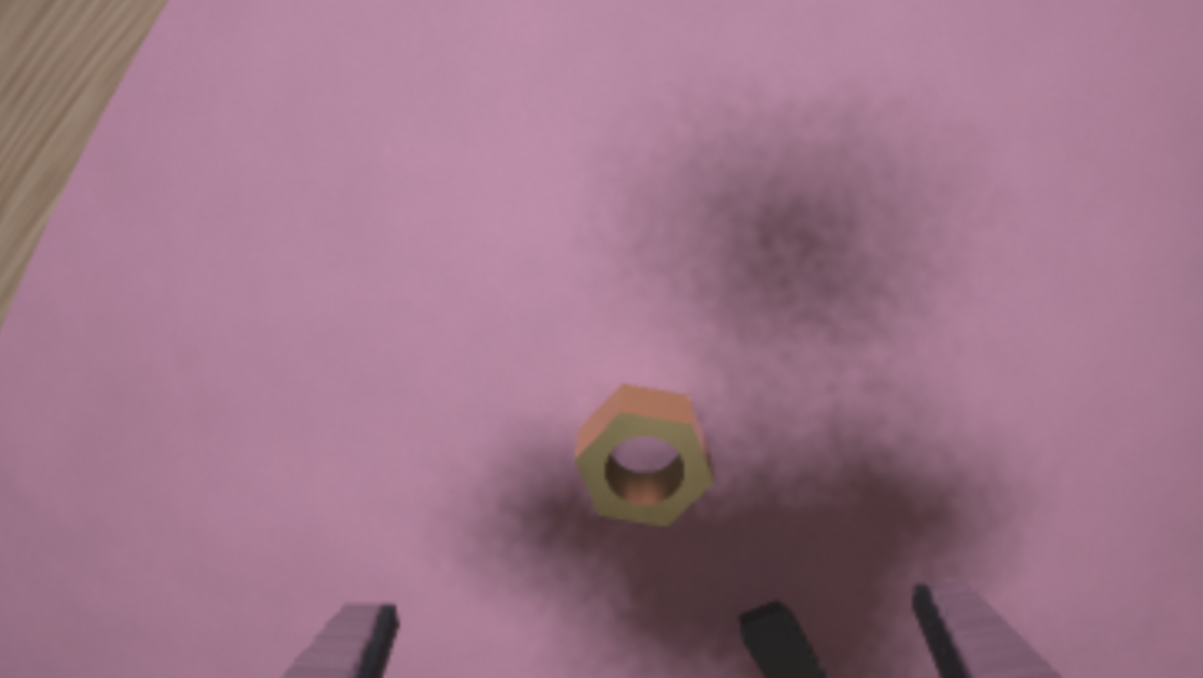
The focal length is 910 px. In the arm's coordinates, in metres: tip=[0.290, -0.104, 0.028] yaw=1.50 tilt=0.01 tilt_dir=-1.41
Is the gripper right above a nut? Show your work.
Nut: at (632, 484)
Spot straight below the gripper: (648, 291)
Error right in the picture ≈ -0.006 m
Error up in the picture ≈ -0.053 m
Picture right, in the arm's axes = (cos(yaw), sin(yaw)) = (cos(1.50), sin(1.50)) = (0.071, 0.997)
Picture up, in the arm's axes = (-sin(yaw), cos(yaw)) = (-0.997, 0.071)
Move = error right × picture right + error up × picture up = -0.006 × (0.071, 0.997) + (-0.053) × (-0.997, 0.071) = (0.052, -0.010) m
Goal = tip + move = (0.290, -0.104) + (0.052, -0.010) = (0.342, -0.114) m
Distance to move = √(0.052² + (-0.010)²) = 0.053 m
Lined up (within 0.02 m)? 0.053 ≥ 0.02, so no
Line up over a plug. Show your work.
Plug: at (784, 659)
Spot straight below the gripper: (648, 291)
Error right in the picture ≈ 0.040 m
Error up in the picture ≈ -0.121 m
Picture right, in the arm's axes = (cos(yaw), sin(yaw)) = (cos(1.50), sin(1.50)) = (0.071, 0.997)
Picture up, in the arm's axes = (-sin(yaw), cos(yaw)) = (-0.997, 0.071)
Move = error right × picture right + error up × picture up = 0.040 × (0.071, 0.997) + (-0.121) × (-0.997, 0.071) = (0.123, 0.031) m
Goal = tip + move = (0.290, -0.104) + (0.123, 0.031) = (0.413, -0.073) m
Distance to move = √(0.123² + 0.031²) = 0.127 m
Lined up to begin with (within 0.02 m)? 0.127 ≥ 0.02, so no
